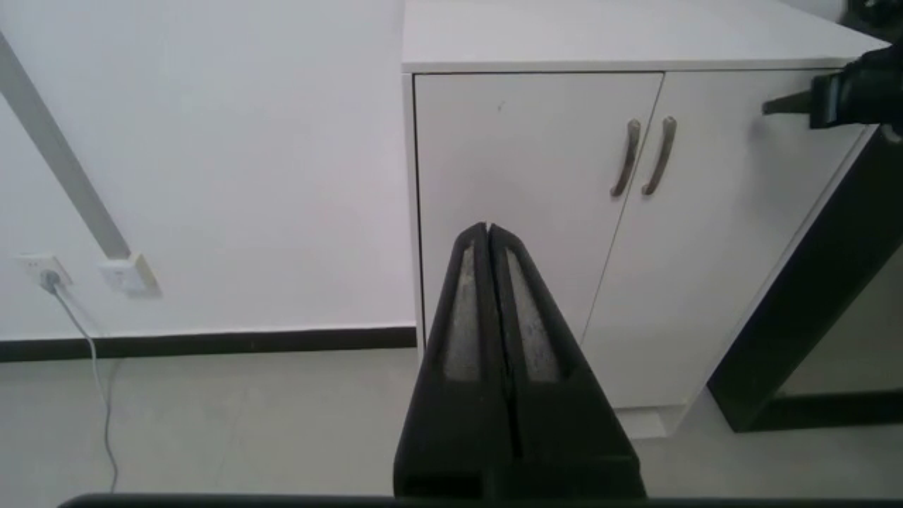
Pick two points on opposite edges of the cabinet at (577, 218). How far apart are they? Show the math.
Real span ≈ 42.4 cm
Opposite edges: (412, 218), (813, 218)
Span in the image = 813 − 412 = 401 px
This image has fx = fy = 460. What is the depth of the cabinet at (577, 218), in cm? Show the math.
Depth = focal length × real span ÷ span in the image = 460 × 42.4 ÷ 401 = 48.6 cm
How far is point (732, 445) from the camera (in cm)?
83.0
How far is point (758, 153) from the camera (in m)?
0.431
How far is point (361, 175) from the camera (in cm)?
68.5
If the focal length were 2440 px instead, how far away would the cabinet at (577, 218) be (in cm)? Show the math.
Depth = focal length × real span ÷ span in the image = 2440 × 42.4 ÷ 401 = 258.0 cm
